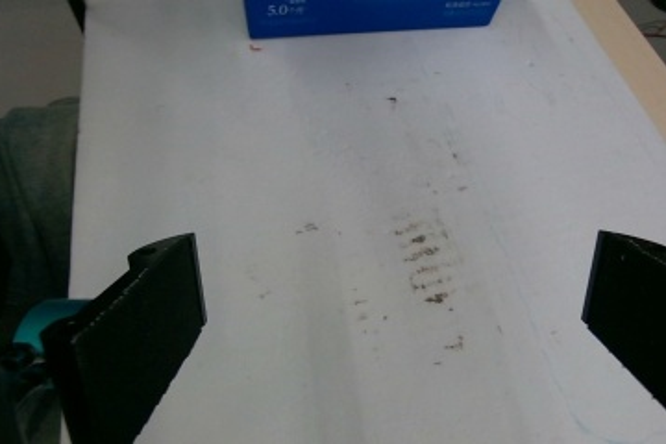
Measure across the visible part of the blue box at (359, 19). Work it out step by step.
Actual size ≈ 24.3 cm
Opposite edges: (246, 19), (491, 19)
Size in the image = 491 − 246 = 245 px
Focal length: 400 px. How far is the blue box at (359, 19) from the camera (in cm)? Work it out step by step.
Depth = focal length × actual size ÷ size in the image = 400 × 24.3 ÷ 245 = 39.7 cm
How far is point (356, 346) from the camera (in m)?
0.263
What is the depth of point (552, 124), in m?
0.365
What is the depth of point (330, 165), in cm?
32.1
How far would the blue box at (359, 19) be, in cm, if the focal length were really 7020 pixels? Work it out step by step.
Depth = focal length × actual size ÷ size in the image = 7020 × 24.3 ÷ 245 = 696.3 cm
